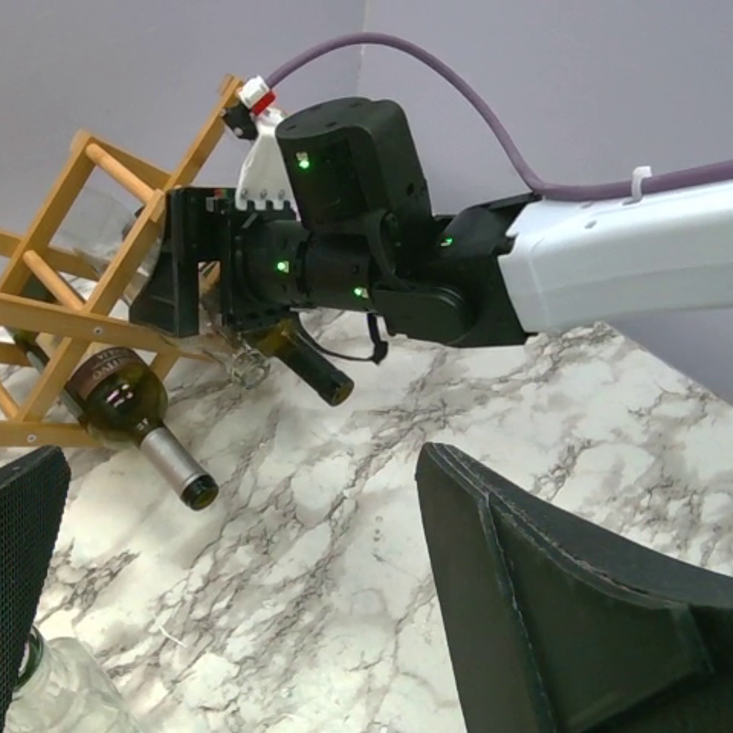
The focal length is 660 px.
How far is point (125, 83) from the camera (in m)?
0.69
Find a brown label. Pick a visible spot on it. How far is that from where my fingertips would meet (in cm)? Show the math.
Where the fingertips would meet: at (241, 458), depth ≈ 14.9 cm
Brown label: at (112, 358), depth ≈ 53.8 cm
Forward = object depth − fingertip depth = 53.8 − 14.9 = 38.9 cm
Right of the fingertips ≈ -12.4 cm
Down from the fingertips ≈ -3.2 cm
Straight-line distance = √(forward² + right² + down²) = √(38.9² + (-12.4)² + (-3.2)²) = 41.0 cm
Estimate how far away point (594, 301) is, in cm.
31.3
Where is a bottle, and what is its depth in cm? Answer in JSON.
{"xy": [66, 698], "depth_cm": 28.3}
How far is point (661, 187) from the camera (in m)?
0.29
